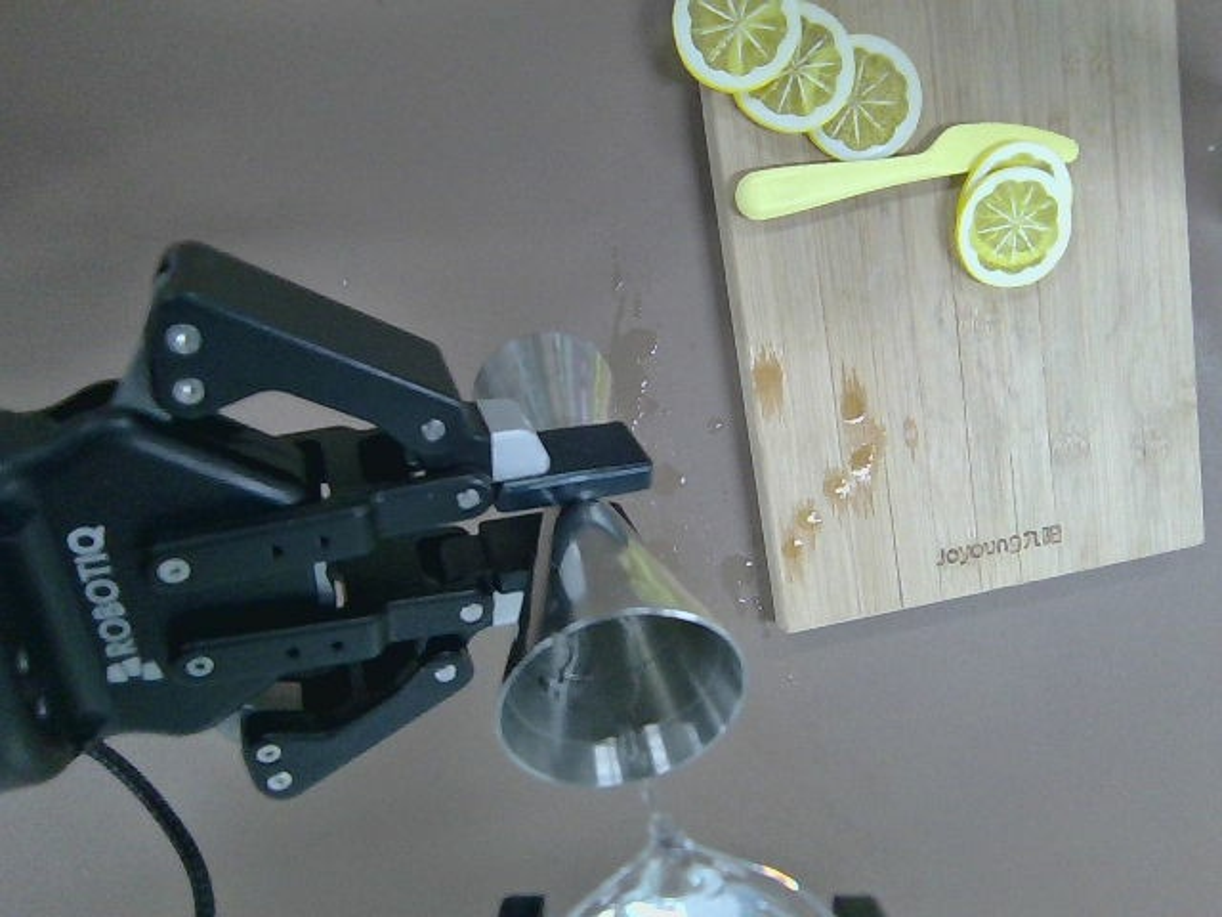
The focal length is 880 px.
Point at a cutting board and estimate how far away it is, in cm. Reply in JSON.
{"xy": [961, 438], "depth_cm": 45.0}
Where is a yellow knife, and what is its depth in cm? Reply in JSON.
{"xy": [787, 190], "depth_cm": 41.1}
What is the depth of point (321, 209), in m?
0.409
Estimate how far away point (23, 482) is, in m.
0.164
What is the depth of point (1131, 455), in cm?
46.5
